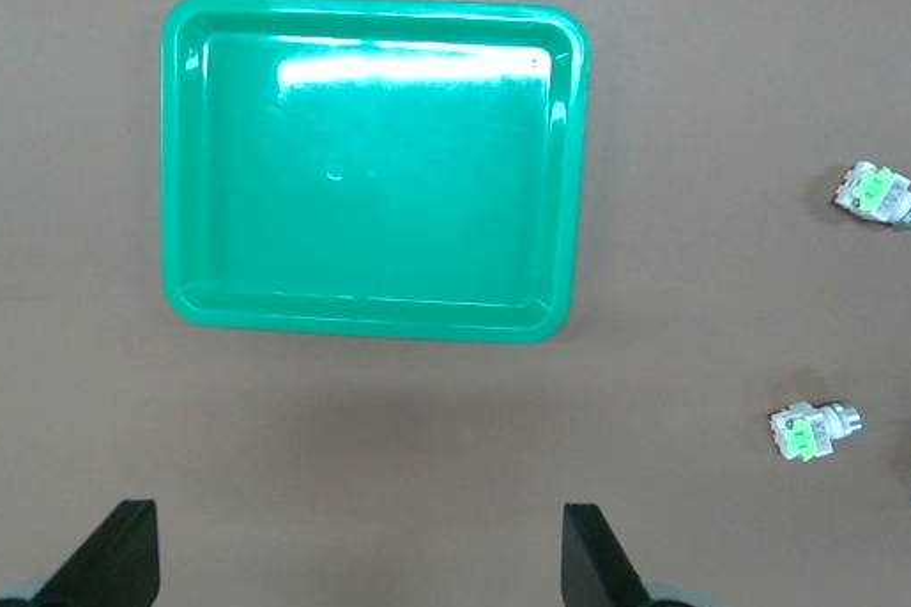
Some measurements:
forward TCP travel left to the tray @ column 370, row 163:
16.2 inches
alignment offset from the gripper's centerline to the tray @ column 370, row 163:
left by 0.7 inches, up by 4.1 inches
